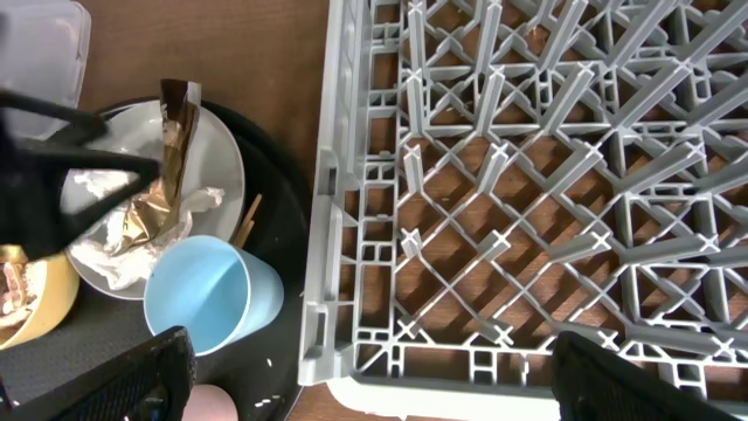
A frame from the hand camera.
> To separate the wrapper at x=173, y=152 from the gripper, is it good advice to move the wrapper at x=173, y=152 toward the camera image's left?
yes
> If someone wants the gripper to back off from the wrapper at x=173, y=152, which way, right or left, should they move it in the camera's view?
right
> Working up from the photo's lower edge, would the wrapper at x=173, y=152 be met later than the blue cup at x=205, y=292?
yes
